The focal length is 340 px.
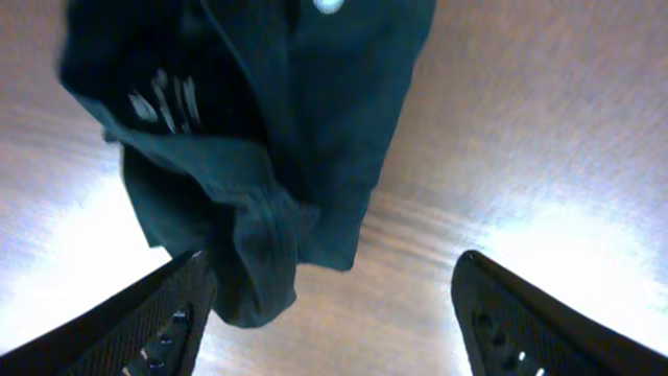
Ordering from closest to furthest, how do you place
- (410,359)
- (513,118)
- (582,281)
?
(513,118)
(582,281)
(410,359)

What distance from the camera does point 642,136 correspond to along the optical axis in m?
0.173

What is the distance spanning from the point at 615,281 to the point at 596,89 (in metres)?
0.116

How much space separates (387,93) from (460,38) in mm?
50

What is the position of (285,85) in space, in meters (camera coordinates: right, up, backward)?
(-0.023, 0.052, -0.172)

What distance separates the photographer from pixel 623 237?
191 millimetres

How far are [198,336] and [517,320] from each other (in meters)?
0.077

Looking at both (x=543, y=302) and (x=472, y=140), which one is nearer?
(x=543, y=302)

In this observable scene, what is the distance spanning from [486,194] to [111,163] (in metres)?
0.275

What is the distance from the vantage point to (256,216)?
13.4 centimetres

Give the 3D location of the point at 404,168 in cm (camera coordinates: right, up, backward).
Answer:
(4.5, 1.1, -21.0)

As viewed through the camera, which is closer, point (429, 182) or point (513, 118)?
point (513, 118)

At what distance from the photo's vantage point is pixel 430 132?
0.651 feet

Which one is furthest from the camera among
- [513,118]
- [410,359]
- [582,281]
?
[410,359]

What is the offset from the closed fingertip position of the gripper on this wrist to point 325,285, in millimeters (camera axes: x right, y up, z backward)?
(-4, -39, -159)

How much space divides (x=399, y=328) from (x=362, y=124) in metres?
0.159

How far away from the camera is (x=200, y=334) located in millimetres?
92

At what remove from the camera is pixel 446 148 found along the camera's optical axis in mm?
199

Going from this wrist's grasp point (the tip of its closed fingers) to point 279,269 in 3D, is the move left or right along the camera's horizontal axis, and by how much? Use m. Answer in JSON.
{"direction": "left", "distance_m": 0.021}

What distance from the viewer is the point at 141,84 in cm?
15.9

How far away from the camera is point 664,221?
183 millimetres

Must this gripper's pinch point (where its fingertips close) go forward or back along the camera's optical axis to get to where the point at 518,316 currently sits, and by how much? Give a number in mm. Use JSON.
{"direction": "back", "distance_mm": 28}

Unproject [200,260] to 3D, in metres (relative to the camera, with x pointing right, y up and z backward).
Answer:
(-0.035, -0.020, -0.090)

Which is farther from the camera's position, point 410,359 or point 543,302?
point 410,359

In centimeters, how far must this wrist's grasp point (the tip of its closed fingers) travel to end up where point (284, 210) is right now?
5.3

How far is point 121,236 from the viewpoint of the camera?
0.291 meters

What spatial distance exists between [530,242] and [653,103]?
93 millimetres
